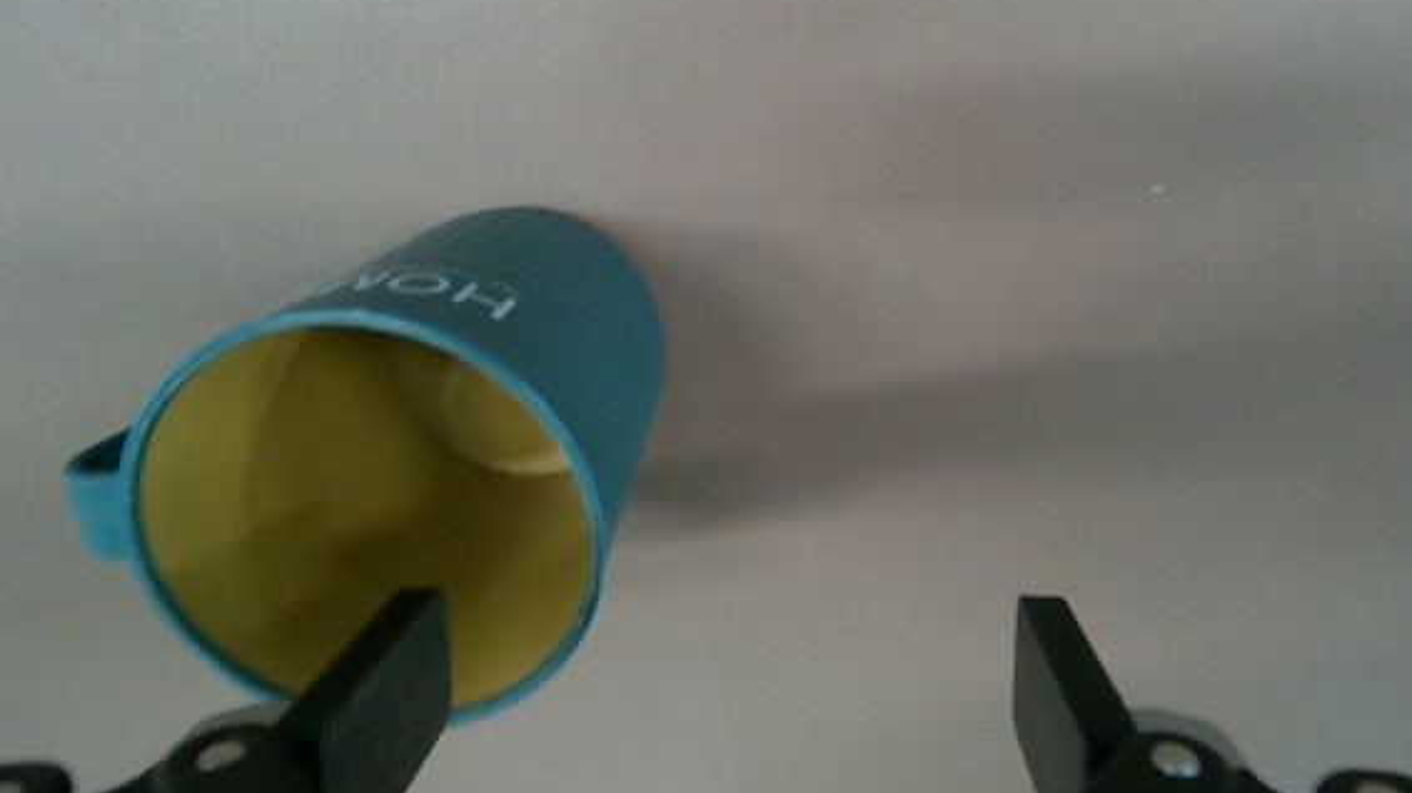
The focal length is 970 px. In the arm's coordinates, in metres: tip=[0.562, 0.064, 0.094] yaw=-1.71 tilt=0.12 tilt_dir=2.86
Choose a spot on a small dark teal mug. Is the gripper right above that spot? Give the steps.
Small dark teal mug: pixel (435, 422)
Where the gripper would land: (767, 395)
Gap right in the picture ≈ -0.092 m
Gap up in the picture ≈ -0.007 m
Picture right, in the arm's axes = (cos(yaw), sin(yaw)) = (cos(-1.71), sin(-1.71)) = (-0.139, -0.990)
Picture up, in the arm's axes = (-sin(yaw), cos(yaw)) = (0.990, -0.139)
Move = gap right · picture right + gap up · picture up = -0.092 · (-0.139, -0.990) + (-0.007) · (0.990, -0.139) = (0.006, 0.092) m
Goal = tip + move = (0.562, 0.064) + (0.006, 0.092) = (0.568, 0.156) m
Length of the move = √(0.006² + 0.092²) = 0.092 m
Lined up (within 0.02 m)? 0.092 ≥ 0.02, so no
